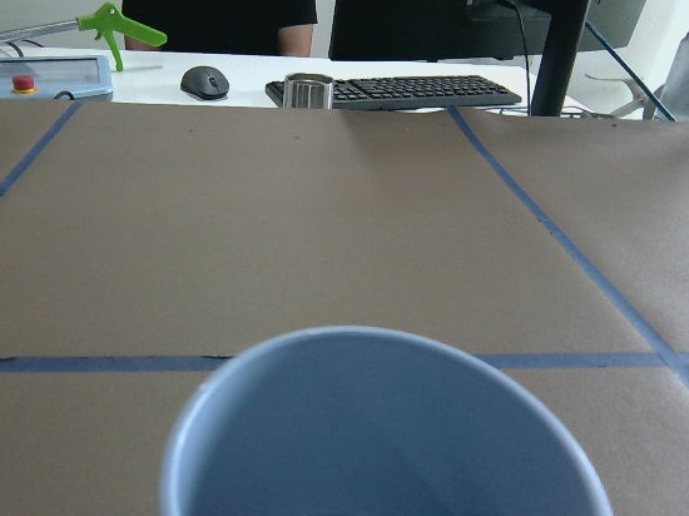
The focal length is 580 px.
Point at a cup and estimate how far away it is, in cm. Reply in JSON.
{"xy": [341, 435], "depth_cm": 15.0}
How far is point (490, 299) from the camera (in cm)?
33.7
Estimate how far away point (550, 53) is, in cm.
71.1
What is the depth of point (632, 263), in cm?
38.5
